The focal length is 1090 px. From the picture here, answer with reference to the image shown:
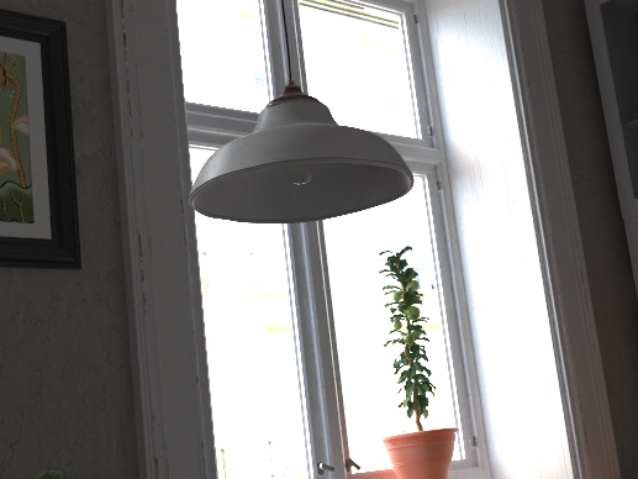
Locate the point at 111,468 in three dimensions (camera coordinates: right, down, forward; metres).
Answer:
(-0.47, 0.52, 2.55)

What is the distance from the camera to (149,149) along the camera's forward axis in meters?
2.78

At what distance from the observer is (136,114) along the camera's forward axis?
279 centimetres

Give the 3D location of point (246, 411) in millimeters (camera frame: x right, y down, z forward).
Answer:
(-488, 1173, 7562)

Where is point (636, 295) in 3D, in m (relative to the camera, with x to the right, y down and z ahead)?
(1.18, 0.21, 3.97)

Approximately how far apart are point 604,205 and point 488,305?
60 cm

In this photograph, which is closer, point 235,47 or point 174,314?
point 174,314

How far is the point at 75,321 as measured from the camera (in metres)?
2.58

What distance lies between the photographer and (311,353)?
3.48 meters

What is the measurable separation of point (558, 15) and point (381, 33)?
209 inches

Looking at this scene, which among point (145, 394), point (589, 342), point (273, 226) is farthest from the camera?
point (273, 226)

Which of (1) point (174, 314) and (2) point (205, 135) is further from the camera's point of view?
(2) point (205, 135)

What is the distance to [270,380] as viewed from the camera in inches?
305

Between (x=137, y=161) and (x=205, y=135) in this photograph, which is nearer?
(x=137, y=161)

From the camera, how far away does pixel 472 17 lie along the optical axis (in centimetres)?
398

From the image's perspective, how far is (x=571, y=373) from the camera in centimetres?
359

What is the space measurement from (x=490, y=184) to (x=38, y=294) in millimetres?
1837

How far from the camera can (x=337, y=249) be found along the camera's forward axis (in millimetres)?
8420

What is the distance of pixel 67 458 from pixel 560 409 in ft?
5.66

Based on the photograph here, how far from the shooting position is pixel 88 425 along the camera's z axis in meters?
2.54

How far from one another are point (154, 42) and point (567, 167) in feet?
5.39

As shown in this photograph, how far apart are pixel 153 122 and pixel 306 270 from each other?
902mm

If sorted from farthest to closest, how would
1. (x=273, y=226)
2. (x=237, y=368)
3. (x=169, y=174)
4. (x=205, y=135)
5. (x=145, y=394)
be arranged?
(x=273, y=226)
(x=237, y=368)
(x=205, y=135)
(x=169, y=174)
(x=145, y=394)
